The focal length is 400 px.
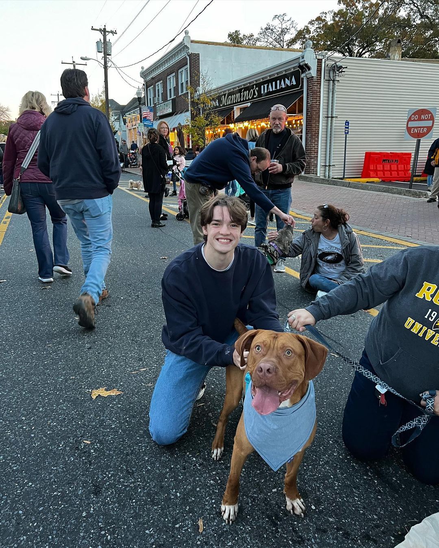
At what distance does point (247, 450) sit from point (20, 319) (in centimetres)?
310

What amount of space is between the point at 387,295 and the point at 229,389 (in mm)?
1002

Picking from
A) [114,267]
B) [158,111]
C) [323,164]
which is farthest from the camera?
[158,111]

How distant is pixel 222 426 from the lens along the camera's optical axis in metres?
2.28

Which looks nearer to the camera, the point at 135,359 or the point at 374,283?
the point at 374,283

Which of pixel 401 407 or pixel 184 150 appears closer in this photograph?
pixel 401 407

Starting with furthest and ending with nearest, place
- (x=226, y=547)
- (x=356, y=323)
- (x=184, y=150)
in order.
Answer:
(x=184, y=150) → (x=356, y=323) → (x=226, y=547)

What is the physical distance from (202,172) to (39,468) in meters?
3.50

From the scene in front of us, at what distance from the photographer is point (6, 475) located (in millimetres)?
2115

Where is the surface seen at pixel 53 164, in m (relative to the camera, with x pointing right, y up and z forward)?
(-1.58, 1.04, 3.84)

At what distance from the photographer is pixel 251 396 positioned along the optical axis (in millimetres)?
1858

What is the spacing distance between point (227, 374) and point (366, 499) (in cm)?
92

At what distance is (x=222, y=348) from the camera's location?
7.22 feet

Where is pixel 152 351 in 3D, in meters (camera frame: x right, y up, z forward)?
(-0.57, -0.66, 3.43)

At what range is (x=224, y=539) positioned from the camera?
1.78 metres

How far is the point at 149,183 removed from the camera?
8.19 metres

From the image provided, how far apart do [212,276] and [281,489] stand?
1.20 metres

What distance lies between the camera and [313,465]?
2201 millimetres

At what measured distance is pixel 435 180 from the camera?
36.1 feet

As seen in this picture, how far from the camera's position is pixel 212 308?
2455 mm

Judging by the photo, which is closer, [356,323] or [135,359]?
[135,359]

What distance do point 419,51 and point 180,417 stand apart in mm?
37205

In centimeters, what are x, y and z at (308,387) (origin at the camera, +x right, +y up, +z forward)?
(42, -53, 190)
